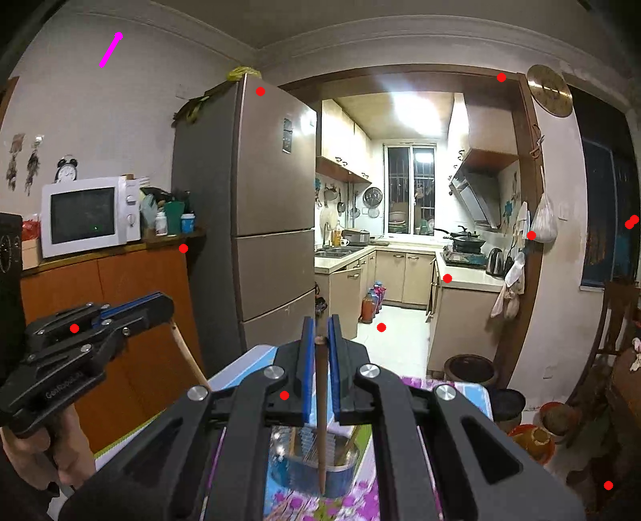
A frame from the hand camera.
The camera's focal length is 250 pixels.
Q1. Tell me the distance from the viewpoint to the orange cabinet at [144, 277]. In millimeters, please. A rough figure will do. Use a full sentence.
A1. The distance between the camera and the orange cabinet at [144, 277] comes out to 759 mm.

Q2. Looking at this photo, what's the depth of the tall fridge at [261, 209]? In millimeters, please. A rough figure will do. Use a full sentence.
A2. The tall fridge at [261, 209] has a depth from the camera of 966 mm.

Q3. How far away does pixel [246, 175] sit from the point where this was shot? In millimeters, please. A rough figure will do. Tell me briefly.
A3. The camera depth at pixel [246, 175] is 873 mm.

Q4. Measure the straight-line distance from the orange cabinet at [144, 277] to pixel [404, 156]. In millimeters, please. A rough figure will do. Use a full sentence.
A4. Pixel [404, 156] lies at a distance from the orange cabinet at [144, 277] of about 3472 mm.

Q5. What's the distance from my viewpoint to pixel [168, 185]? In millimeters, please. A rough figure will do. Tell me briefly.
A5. The depth of pixel [168, 185] is 1127 mm.

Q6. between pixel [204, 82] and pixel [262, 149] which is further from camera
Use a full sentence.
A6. From the camera's viewpoint, the farther of pixel [204, 82] and pixel [262, 149] is pixel [204, 82].

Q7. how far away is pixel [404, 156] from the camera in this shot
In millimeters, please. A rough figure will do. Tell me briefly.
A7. The camera is separated from pixel [404, 156] by 3186 mm.

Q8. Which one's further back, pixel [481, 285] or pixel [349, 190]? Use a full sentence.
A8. Looking at pixel [481, 285] and pixel [349, 190], the one further back is pixel [349, 190].

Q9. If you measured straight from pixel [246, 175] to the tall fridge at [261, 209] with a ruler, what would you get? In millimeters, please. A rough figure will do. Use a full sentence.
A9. The 3D distance between pixel [246, 175] and the tall fridge at [261, 209] comes to 155 mm.

